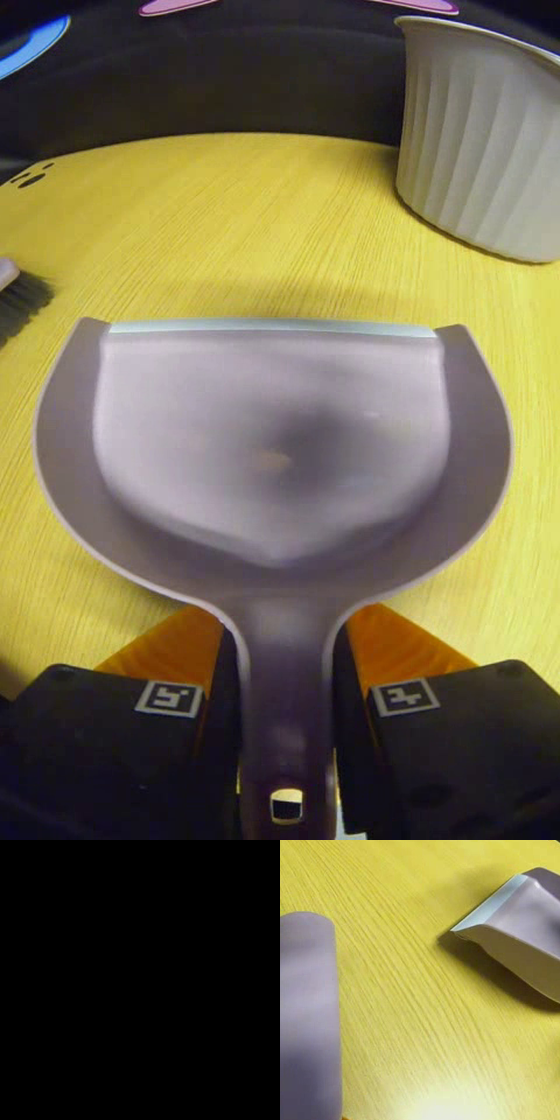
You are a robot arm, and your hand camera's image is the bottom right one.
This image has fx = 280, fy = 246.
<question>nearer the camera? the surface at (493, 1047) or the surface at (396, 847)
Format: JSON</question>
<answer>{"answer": "surface at (493, 1047)"}</answer>
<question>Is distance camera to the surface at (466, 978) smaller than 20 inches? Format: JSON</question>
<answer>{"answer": true}</answer>
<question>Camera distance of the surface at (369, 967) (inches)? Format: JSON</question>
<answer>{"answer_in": 7.2}</answer>
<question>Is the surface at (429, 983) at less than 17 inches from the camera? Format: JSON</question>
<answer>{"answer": true}</answer>
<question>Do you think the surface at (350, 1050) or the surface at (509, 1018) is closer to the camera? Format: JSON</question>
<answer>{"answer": "surface at (350, 1050)"}</answer>
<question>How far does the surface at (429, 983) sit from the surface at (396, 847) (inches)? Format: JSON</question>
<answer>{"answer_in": 6.9}</answer>
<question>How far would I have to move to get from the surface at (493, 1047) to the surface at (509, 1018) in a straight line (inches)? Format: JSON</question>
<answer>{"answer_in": 1.2}</answer>
